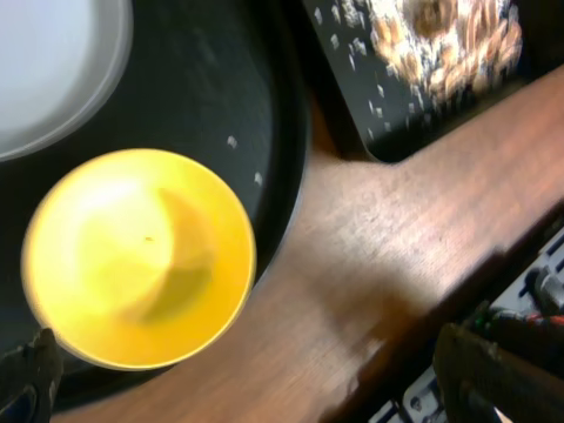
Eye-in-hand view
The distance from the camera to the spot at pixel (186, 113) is 10.2 in.
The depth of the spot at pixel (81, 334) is 7.7 in.
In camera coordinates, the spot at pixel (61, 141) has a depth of 8.9 in.
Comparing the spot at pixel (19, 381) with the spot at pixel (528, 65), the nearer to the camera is the spot at pixel (19, 381).
